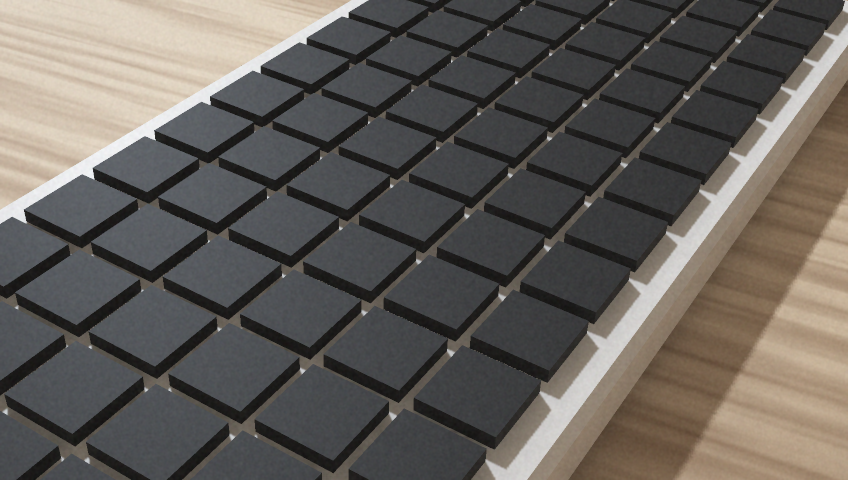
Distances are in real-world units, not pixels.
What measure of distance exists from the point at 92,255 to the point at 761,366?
0.444 ft

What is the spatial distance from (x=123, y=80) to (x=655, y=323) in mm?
168

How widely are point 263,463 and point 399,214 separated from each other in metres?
0.07

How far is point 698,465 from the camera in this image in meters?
0.20

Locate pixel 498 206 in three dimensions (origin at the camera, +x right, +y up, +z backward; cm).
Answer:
(1.6, 0.7, -23.5)

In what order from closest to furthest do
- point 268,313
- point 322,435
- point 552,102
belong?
1. point 322,435
2. point 268,313
3. point 552,102

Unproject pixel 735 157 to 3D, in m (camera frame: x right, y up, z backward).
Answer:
(0.072, 0.019, -0.259)

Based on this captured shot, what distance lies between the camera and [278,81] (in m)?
0.27

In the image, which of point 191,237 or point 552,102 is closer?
point 191,237

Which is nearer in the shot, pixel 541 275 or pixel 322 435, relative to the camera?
pixel 322 435

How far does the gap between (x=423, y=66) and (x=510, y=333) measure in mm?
102

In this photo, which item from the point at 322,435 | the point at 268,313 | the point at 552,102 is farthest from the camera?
the point at 552,102

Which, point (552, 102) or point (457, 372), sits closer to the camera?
point (457, 372)

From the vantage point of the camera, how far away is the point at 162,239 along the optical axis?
0.727 ft

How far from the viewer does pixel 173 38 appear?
1.071ft

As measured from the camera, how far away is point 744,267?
9.79 inches

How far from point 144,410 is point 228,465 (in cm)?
1.9

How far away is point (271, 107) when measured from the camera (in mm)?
264

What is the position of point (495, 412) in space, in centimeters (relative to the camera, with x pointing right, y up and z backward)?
(1.2, -2.9, -18.7)

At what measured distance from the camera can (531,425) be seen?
18.9 cm

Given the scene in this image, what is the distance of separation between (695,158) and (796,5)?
0.311ft

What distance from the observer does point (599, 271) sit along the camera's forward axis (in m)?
0.22

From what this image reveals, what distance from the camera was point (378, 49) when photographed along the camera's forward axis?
29.5cm
